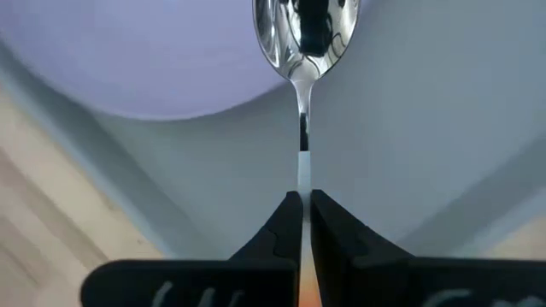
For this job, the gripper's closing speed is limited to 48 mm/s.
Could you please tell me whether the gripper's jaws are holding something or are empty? The gripper's jaws are holding something.
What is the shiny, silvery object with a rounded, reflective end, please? A metal spoon.
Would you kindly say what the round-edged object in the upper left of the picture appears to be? It appears to be a pale purple plate or similar round dish.
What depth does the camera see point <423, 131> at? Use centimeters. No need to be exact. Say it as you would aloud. Sixteen centimetres
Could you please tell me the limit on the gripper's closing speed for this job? The gripper's closing speed is limited to 48 mm/s.
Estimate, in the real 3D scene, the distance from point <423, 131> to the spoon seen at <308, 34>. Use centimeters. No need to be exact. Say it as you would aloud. Nine centimetres
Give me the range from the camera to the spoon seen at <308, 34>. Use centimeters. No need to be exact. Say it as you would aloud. Eleven centimetres
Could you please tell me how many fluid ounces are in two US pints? There are 32 US fluid ounces in two US pints.
